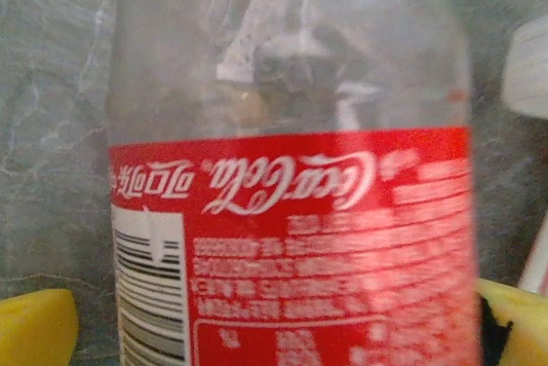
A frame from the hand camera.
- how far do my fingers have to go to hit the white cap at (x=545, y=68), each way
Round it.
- right: 6 centimetres, up: 5 centimetres and forward: 2 centimetres
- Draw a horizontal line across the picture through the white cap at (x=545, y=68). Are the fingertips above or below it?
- below
